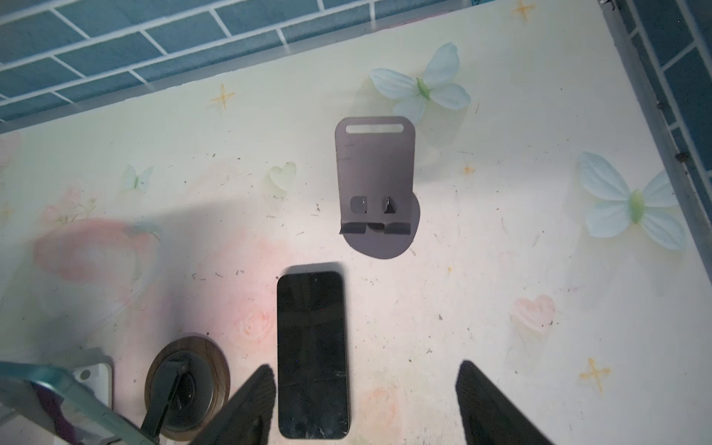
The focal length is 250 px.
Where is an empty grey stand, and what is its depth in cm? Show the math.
Position in the image: (375, 174)
Edge pixels: (338, 189), (412, 186)
Size in pixels = sqrt((412 - 338)**2 + (189 - 186)**2) = 74 px
Real size ~ 6.0 cm
Depth = focal length * real size / size in pixels = 250 * 6.0 / 74 = 20.3 cm
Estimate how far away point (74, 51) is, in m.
0.329
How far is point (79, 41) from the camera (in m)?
0.317
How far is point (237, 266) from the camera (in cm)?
28.7
